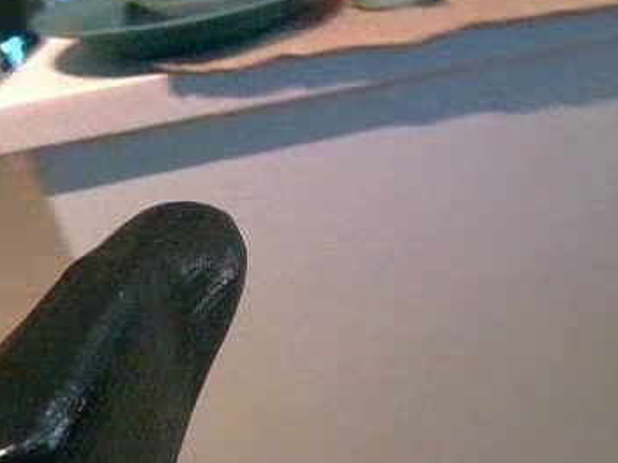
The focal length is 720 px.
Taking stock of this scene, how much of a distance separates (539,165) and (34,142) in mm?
386

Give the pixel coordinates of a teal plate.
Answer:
(129, 25)

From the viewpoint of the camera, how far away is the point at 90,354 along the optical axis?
70mm

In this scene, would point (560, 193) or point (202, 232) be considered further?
point (560, 193)

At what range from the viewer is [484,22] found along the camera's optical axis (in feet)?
1.588

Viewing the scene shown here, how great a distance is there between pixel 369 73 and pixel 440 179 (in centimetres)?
12.1

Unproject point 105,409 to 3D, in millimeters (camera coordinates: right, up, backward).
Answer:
(-18, -16, -70)

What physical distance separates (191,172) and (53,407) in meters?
0.511

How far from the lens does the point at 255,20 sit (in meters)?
0.528

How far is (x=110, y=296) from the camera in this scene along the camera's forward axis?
7.7cm

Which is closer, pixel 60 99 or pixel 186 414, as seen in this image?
pixel 186 414

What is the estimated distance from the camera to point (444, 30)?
48.5 cm

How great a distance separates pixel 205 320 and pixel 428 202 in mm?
517

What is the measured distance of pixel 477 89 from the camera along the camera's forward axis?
0.539m

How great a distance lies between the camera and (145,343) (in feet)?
0.254

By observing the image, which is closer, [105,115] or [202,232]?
[202,232]

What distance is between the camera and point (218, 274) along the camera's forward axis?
93 millimetres

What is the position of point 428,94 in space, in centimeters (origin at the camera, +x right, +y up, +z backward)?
(9.2, 10.5, -54.0)
